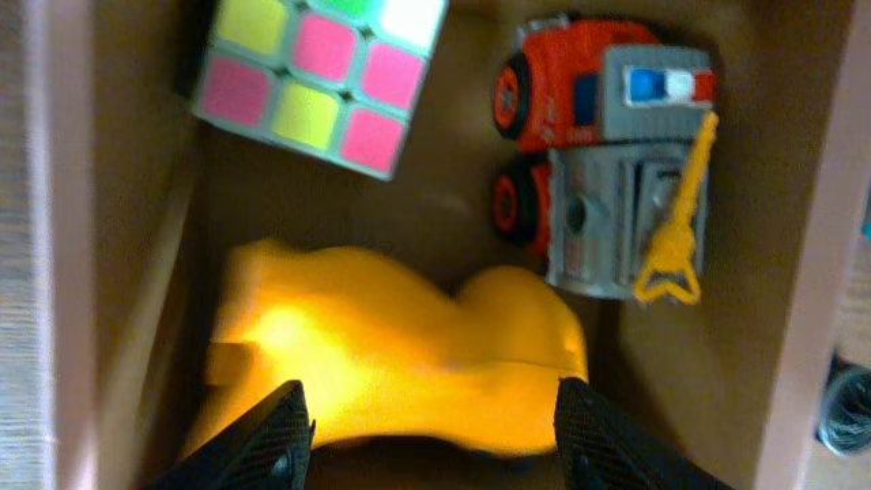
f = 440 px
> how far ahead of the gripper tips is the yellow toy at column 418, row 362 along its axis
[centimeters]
3.3 cm
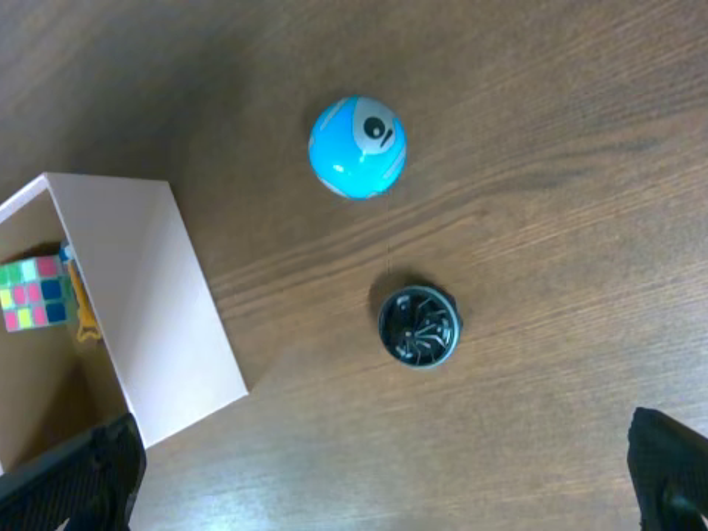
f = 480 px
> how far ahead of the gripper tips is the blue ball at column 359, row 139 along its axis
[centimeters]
20.2 cm
